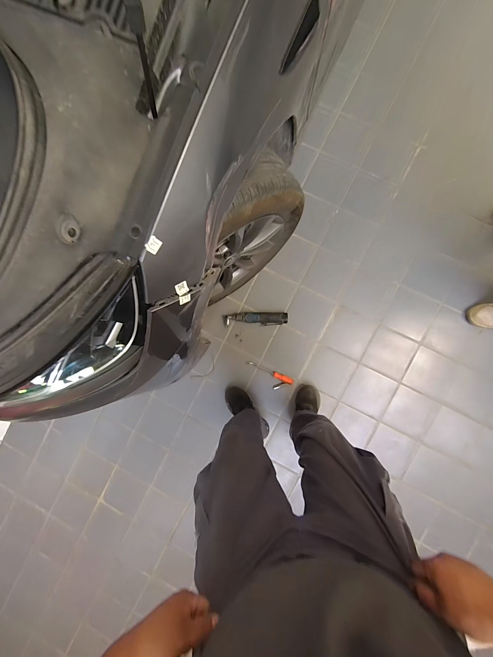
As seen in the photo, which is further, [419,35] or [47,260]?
[419,35]

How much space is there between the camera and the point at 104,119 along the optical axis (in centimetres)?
39.3

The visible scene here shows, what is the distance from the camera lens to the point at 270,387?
1303 millimetres

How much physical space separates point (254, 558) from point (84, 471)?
53.18 inches

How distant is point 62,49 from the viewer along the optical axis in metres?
0.389

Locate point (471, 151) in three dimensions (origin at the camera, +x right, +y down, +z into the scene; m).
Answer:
(1.180, -0.928, 1.346)

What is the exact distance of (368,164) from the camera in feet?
4.166

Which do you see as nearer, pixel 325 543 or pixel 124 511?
pixel 325 543

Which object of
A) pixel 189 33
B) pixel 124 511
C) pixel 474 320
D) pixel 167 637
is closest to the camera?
pixel 167 637

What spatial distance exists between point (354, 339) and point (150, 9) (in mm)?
1248

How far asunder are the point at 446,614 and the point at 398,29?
7.093 feet

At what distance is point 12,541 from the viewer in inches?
56.62

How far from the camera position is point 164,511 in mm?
1328

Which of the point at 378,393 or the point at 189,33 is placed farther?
the point at 378,393

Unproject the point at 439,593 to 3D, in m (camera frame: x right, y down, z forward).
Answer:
(0.262, 0.359, 0.348)

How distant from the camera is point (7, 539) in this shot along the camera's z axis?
1442 mm

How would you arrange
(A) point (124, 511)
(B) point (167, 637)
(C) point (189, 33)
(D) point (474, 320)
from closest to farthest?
(B) point (167, 637), (C) point (189, 33), (D) point (474, 320), (A) point (124, 511)

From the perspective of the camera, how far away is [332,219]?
1261 mm

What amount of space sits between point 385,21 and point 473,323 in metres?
1.580

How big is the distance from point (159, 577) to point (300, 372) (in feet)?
4.255

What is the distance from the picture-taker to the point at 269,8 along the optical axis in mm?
485

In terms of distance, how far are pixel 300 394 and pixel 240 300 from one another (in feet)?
1.808

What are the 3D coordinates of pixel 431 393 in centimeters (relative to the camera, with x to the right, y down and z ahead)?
(94.9, 33.2, 131.9)
